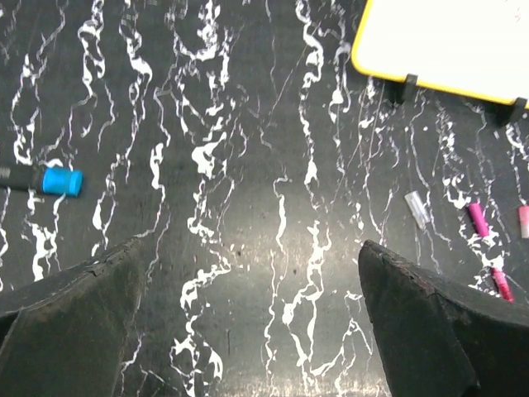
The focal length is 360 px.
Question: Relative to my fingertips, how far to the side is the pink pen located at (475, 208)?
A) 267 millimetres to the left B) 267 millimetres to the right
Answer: B) 267 millimetres to the right

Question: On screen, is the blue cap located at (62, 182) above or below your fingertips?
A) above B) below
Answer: A) above

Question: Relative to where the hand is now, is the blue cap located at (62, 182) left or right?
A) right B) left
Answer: B) left

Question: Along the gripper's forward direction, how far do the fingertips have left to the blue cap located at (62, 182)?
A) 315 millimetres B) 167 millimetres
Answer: B) 167 millimetres

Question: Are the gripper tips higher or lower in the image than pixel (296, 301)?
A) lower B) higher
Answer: B) higher

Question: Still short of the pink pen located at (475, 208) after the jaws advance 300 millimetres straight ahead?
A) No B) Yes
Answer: A) No

